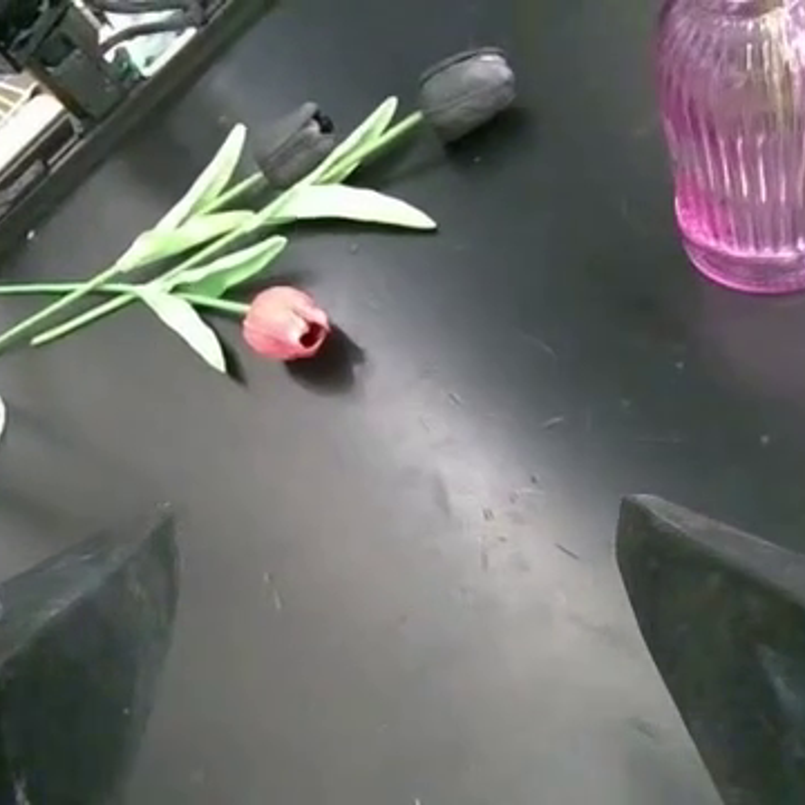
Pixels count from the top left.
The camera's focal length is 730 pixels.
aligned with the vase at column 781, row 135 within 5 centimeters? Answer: No
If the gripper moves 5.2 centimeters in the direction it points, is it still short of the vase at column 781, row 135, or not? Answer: Yes
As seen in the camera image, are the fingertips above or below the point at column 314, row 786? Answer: Above
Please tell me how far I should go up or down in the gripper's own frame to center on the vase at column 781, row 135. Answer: 5.5 centimeters up
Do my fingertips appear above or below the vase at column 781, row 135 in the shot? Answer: Below
